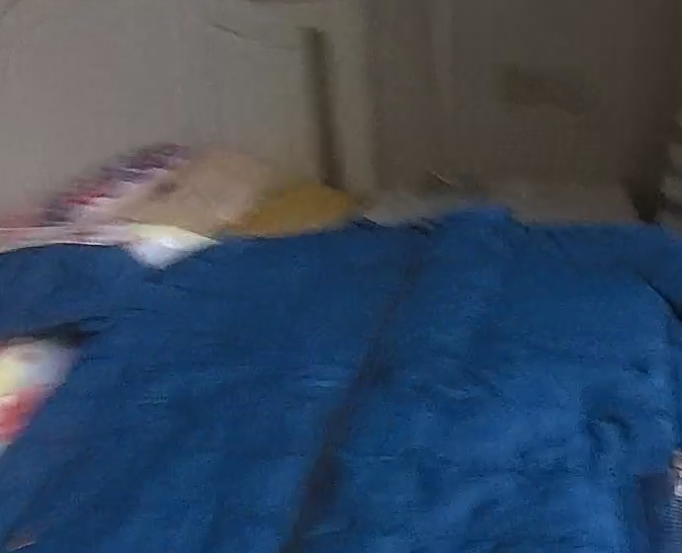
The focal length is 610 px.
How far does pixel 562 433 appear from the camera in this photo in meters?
0.323

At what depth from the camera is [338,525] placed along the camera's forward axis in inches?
11.50

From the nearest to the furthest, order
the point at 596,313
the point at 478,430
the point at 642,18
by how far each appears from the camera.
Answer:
the point at 478,430 → the point at 596,313 → the point at 642,18

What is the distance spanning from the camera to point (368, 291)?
50.5 cm

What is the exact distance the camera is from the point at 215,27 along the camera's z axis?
129.9 cm

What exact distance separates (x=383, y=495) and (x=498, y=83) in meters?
1.100

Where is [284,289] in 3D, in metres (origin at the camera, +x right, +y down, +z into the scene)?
(-0.049, 0.011, 0.532)

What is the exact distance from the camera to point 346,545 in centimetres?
27.9

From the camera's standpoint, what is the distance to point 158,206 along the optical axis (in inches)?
46.27

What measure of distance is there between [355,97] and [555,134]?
0.432m

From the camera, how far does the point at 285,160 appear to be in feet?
4.565

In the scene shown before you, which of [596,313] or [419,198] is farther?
[419,198]

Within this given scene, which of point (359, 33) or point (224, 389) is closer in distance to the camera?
point (224, 389)

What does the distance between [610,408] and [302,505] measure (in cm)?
19.0

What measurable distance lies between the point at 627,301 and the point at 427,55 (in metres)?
0.941

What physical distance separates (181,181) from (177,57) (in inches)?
12.89

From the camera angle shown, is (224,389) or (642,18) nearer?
(224,389)

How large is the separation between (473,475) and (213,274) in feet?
1.139

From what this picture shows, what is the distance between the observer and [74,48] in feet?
4.560

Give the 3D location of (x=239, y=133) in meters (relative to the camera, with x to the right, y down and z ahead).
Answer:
(-0.240, -0.334, 1.388)

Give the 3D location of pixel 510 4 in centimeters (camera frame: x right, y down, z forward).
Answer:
(31.1, -57.5, 114.4)

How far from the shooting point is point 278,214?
1.253m

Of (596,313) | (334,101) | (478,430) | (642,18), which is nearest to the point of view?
(478,430)
